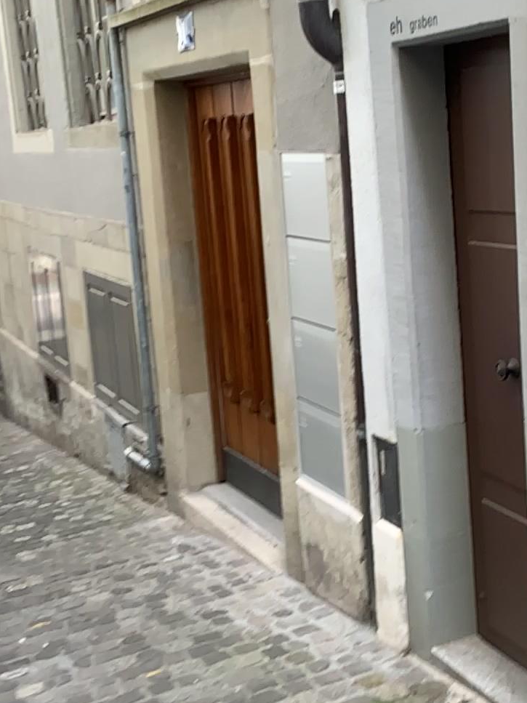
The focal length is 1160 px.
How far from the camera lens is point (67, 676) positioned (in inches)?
164

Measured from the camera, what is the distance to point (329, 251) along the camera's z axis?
13.1 feet

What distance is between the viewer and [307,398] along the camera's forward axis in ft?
14.4

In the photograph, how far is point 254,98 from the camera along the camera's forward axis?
460cm

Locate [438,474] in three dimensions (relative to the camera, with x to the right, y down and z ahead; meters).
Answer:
(0.55, 0.39, 3.65)

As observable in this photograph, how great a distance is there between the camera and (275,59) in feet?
14.1

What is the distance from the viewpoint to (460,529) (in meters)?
3.69

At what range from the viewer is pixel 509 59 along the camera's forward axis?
112 inches

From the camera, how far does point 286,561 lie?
4.85 metres

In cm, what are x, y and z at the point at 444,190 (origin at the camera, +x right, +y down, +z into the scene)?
(55, -49, 348)

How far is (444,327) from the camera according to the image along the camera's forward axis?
356 cm
